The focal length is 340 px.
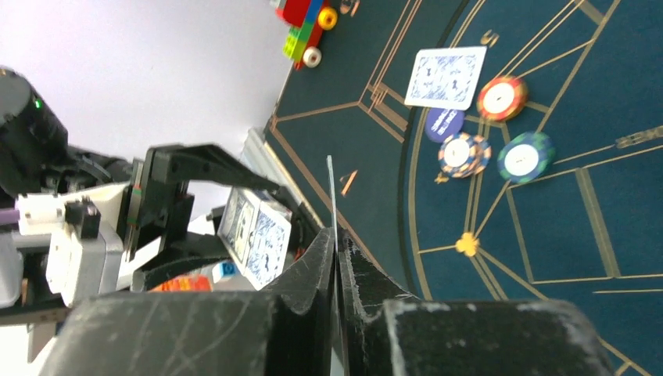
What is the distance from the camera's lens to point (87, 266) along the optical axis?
191 millimetres

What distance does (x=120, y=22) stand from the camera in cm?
52.1

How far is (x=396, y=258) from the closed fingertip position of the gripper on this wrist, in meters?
0.294

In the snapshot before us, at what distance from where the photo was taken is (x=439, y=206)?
380mm

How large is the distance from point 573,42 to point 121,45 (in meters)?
0.615

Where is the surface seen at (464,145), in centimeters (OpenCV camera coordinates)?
(12.8, -4.7, 34.0)

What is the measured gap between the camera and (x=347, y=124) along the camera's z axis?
512 millimetres

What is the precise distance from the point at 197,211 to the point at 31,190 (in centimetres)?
58.3

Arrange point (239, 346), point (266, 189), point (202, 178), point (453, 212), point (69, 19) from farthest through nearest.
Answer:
1. point (69, 19)
2. point (453, 212)
3. point (266, 189)
4. point (202, 178)
5. point (239, 346)

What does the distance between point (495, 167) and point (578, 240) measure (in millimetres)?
95

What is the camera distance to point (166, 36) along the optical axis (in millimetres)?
563

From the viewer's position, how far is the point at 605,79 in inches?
10.49

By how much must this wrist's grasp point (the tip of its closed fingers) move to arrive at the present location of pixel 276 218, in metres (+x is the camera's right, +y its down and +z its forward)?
(-0.044, -0.007, 0.107)

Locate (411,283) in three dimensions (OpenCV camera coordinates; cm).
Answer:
(8.8, 10.8, 40.4)

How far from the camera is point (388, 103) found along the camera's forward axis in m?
0.449

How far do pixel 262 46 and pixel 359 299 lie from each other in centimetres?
66.9

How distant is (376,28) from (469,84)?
0.613 feet

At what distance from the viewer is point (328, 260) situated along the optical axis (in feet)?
0.335

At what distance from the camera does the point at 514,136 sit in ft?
1.048

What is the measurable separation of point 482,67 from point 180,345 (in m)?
0.382

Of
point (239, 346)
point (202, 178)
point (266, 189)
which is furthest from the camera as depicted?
point (266, 189)

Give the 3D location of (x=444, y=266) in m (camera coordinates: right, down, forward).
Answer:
(0.117, 0.081, 0.371)

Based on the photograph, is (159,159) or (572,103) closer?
(159,159)

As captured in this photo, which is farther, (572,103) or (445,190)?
(445,190)

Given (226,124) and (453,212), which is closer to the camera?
(453,212)

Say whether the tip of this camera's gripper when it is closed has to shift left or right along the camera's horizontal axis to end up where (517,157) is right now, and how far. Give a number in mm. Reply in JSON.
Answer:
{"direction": "right", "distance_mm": 162}

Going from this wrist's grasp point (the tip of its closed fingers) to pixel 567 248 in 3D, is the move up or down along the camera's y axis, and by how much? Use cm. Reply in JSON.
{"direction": "down", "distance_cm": 2.1}
